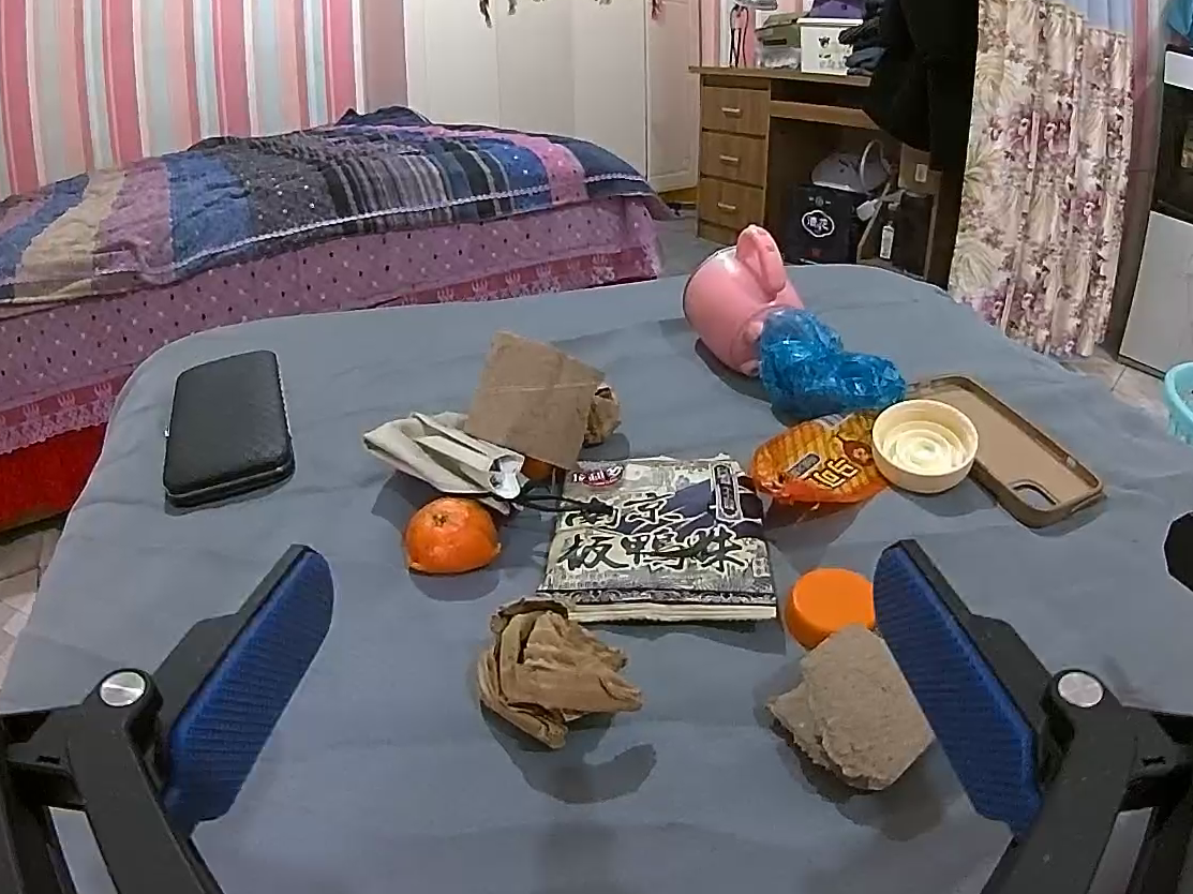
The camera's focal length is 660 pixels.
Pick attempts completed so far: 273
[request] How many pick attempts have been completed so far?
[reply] 273 pick attempts
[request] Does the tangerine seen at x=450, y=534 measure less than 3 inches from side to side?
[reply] yes
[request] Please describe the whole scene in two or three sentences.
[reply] A table with a grey-blue cover holds a mix of small items, including an orange fruit, crumpled brown paper, a printed packet, a pink container, a blue plastic bag and a phone case. Behind it are a bed with a patchwork-style cover, a wooden desk and a floral curtain. Two gripper fingers with blue pads reach in from the lower left and right.
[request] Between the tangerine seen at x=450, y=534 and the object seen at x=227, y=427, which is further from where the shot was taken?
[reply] It's the object seen at x=227, y=427.
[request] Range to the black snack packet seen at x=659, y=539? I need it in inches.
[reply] 11.0 inches or so.
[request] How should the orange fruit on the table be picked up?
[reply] Grip it gently around its sides so the soft fruit isn't squashed.
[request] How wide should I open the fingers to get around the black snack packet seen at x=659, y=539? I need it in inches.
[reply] Around 3.7 inches, I'd say.
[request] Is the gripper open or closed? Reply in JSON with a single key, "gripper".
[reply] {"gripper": "open"}
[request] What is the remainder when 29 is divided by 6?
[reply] The remainder is 5, because 6 times 4 is 24 and 29 minus 24 is 5.
